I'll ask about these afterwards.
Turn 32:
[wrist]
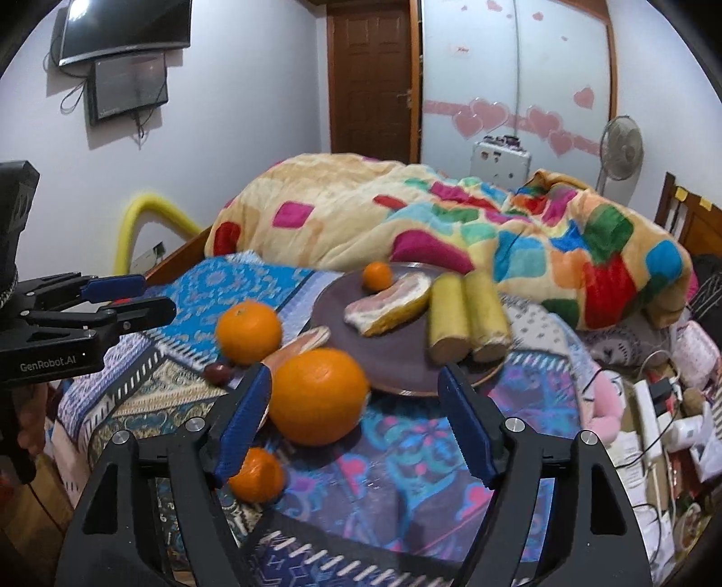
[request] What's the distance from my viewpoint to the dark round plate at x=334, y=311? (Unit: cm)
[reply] 28.3
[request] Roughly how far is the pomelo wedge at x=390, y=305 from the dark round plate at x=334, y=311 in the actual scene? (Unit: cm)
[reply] 5.8
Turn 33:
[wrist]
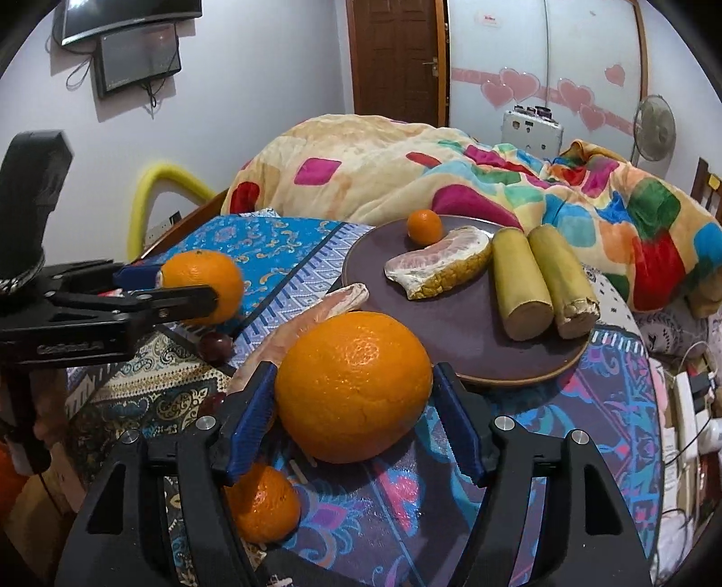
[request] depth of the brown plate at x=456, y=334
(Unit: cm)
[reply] 16.8
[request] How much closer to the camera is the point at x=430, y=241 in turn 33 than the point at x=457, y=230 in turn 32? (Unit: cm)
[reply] 31.6
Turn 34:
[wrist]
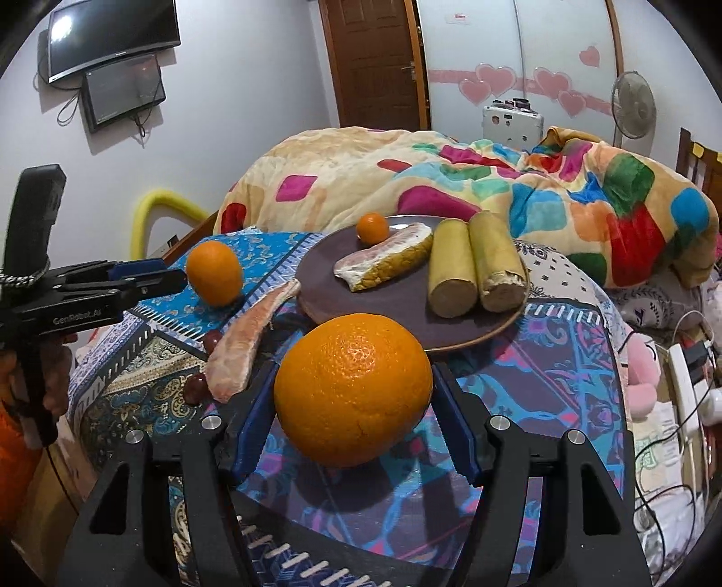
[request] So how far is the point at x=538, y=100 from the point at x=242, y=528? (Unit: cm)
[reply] 220.7
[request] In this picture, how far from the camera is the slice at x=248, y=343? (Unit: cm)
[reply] 16.7
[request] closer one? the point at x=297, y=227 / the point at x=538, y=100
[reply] point at x=297, y=227
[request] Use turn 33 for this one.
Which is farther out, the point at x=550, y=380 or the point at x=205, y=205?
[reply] point at x=205, y=205
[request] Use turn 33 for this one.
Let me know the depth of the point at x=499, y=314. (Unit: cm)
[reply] 17.6
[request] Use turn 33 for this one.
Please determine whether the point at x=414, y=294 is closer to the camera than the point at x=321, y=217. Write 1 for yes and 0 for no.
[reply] 1
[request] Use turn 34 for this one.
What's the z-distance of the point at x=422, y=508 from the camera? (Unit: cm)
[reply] 10.4
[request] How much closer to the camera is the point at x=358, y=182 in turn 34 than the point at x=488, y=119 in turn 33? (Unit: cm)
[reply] 90.5
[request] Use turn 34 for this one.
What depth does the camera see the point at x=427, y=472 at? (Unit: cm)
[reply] 11.9
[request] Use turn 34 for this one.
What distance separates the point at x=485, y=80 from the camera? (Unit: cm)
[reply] 126.6
